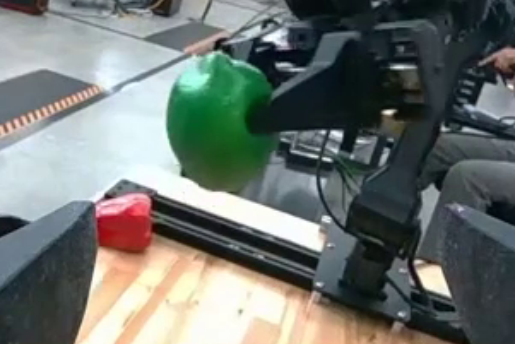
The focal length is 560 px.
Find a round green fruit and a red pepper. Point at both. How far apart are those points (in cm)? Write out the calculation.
Round green fruit: pixel (219, 88), depth ≈ 31.8 cm
Red pepper: pixel (125, 233), depth ≈ 71.1 cm
Difference across the image ≈ 20.0 cm
Depth difference = 71.1 - 31.8 = 39.3 cm
Total distance = sqrt(difference across the image^2 + depth difference^2) = sqrt(20.0^2 + 39.3^2) = 44.1 cm
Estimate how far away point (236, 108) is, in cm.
31.8
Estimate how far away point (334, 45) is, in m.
0.337
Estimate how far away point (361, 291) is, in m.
0.708
